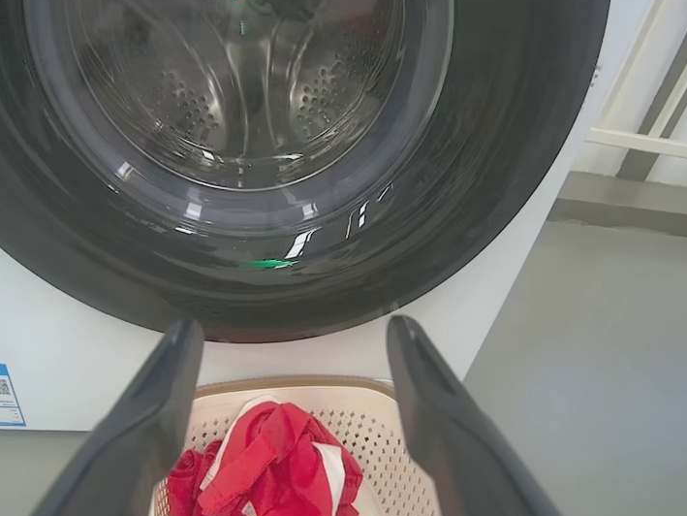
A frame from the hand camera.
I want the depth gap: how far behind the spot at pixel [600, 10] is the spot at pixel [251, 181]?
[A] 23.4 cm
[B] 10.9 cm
B
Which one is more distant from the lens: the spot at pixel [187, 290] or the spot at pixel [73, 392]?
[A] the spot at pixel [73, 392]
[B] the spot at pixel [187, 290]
A
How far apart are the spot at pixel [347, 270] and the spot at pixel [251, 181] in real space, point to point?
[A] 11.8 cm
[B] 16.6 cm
A
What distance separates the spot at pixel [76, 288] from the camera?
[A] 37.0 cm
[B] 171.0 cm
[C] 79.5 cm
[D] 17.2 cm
A
